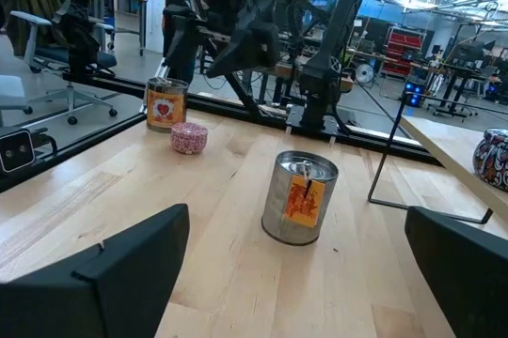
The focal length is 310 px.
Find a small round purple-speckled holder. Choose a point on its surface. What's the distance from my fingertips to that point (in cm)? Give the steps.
Where the fingertips would meet: at (301, 221), depth ≈ 10.9 cm
Small round purple-speckled holder: at (189, 132), depth ≈ 51.0 cm
Forward = object depth - fingertip depth = 51.0 - 10.9 = 40.1 cm
Right of the fingertips ≈ -14.8 cm
Down from the fingertips ≈ -7.9 cm
Straight-line distance = sqrt(forward^2 + right^2 + down^2) = sqrt(40.1^2 + (-14.8)^2 + (-7.9)^2) = 43.5 cm
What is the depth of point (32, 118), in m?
2.330
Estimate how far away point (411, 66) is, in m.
3.424
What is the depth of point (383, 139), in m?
0.750
